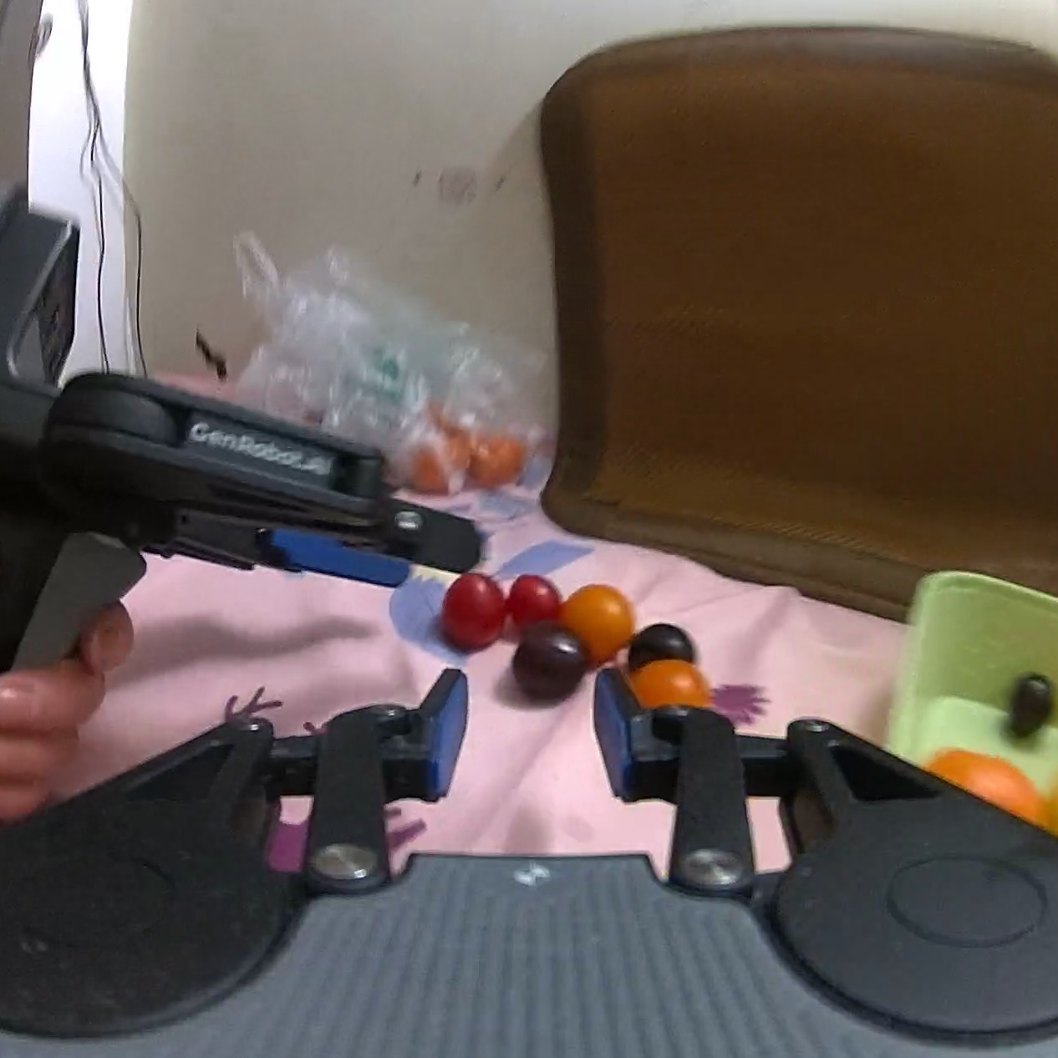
1. How do I get the dark purple cherry tomato at (548, 661) to the location of the orange cherry tomato at (598, 617)? Answer in camera directions: left/right, up/down, forward/back. (Unit: cm) Use signs: + is right and down and forward.
2.0, -1.5, 1.5
2. Would the dark purple cherry tomato at (548, 661) be narrow enough to fit between fingers spread 4 cm apart?
yes
